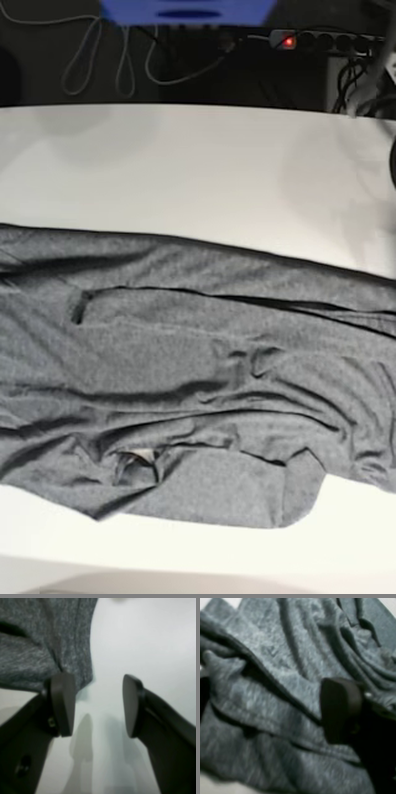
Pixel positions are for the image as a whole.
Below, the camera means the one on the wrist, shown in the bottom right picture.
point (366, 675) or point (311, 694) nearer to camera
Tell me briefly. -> Point (311, 694), by the look of it.
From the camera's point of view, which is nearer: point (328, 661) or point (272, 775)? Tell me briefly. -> Looks like point (272, 775).
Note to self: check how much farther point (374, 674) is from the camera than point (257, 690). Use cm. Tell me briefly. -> Just about 16.3 cm.
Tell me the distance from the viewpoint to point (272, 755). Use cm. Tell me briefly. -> Approximately 12.5 cm.
